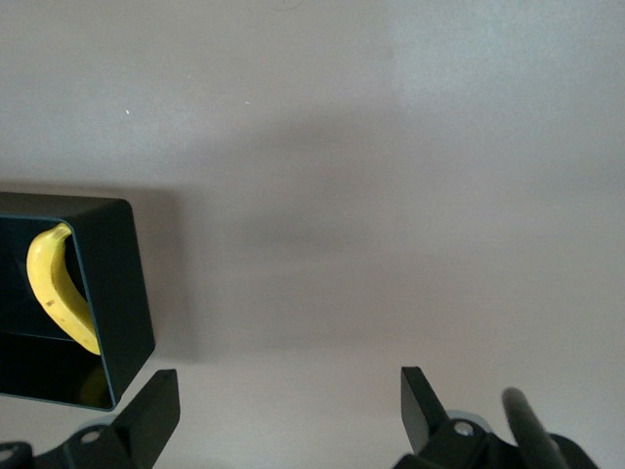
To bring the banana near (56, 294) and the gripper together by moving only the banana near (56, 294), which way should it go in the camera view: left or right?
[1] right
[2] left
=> [1]
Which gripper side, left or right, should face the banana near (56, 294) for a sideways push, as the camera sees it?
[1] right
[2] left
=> [2]
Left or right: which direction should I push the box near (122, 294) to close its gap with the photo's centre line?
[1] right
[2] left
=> [1]
